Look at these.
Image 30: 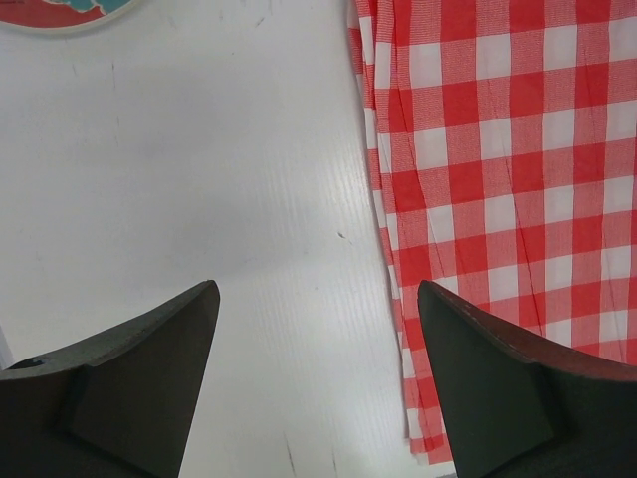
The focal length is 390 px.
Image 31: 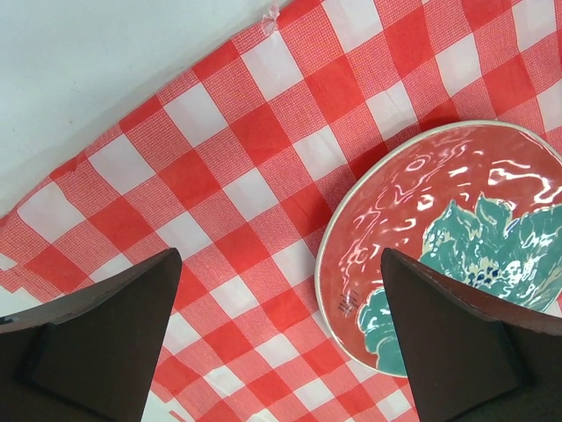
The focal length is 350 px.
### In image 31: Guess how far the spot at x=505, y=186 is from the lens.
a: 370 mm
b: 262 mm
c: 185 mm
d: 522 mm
b

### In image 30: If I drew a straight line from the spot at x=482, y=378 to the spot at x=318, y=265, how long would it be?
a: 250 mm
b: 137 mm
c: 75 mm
a

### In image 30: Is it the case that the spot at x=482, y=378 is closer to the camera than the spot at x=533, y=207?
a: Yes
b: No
a

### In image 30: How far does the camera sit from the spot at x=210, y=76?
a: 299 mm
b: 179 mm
a

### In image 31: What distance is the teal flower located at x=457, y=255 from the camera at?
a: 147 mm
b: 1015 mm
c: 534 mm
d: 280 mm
d

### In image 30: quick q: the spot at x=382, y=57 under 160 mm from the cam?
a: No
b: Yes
a

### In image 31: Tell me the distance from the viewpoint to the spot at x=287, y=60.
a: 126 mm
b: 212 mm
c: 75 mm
b

